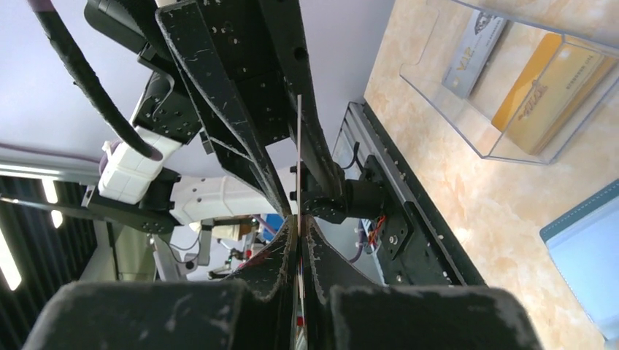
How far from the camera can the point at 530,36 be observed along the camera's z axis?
0.939ft

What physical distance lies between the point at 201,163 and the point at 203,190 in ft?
1.115

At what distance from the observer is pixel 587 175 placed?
225mm

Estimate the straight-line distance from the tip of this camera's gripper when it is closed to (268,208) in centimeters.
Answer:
33.6

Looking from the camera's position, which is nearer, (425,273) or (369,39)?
(425,273)

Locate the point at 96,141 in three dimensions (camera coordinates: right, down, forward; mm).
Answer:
(-488, -83, 716)

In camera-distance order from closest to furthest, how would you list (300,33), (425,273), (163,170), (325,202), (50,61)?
1. (300,33)
2. (425,273)
3. (325,202)
4. (163,170)
5. (50,61)

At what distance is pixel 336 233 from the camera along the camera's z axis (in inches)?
28.73

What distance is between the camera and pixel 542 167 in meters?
0.260

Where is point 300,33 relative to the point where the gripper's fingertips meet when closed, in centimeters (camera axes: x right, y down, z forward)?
(-0.1, -9.8, 2.0)

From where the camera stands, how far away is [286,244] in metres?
0.102

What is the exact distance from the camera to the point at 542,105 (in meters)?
0.266

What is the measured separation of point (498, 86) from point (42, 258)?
3850mm

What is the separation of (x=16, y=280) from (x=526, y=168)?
3.709 m

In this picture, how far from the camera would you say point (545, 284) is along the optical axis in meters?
0.247

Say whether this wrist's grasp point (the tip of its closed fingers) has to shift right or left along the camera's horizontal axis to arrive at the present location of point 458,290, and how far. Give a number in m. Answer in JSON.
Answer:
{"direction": "right", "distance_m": 0.020}

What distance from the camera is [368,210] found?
49.7 cm

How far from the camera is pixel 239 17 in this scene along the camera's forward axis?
0.538 feet

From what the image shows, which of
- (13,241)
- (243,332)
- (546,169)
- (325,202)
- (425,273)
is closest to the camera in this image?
(243,332)

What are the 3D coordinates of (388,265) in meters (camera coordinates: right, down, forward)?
(0.119, 0.134, 0.476)

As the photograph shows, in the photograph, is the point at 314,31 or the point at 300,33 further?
the point at 314,31

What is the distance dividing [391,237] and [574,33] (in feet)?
1.024

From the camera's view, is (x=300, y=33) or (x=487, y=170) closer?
(x=300, y=33)

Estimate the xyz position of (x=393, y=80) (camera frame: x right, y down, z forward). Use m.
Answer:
(0.145, -0.169, 0.549)

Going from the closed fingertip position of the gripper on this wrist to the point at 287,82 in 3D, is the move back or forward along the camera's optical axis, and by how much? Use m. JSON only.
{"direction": "forward", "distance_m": 0.019}

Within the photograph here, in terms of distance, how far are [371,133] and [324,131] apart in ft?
0.694

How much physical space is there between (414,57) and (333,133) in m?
0.338
